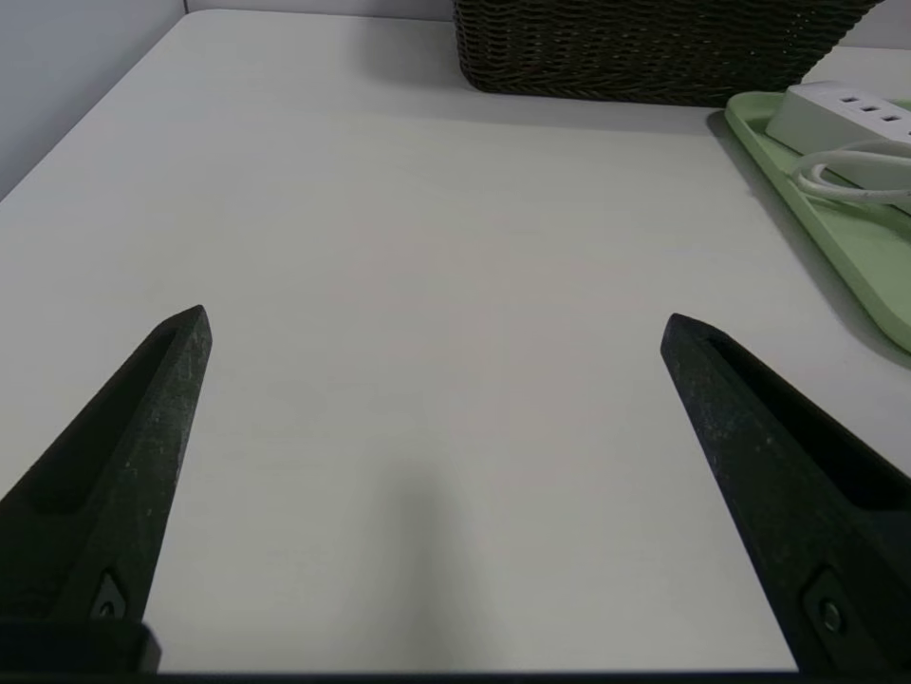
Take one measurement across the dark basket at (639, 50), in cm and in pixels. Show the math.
True size ~ 23.6 cm
Opposite edges: (459, 53), (825, 53)
Apparent size = 825 - 459 = 366 px
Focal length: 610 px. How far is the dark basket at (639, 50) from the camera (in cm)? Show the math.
Depth = focal length * true size / apparent size = 610 * 23.6 / 366 = 39.3 cm
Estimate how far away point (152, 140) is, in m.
0.371
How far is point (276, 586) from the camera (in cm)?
17.7
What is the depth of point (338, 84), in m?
0.440
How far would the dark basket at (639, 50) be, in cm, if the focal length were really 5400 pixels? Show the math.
Depth = focal length * true size / apparent size = 5400 * 23.6 / 366 = 348.2 cm
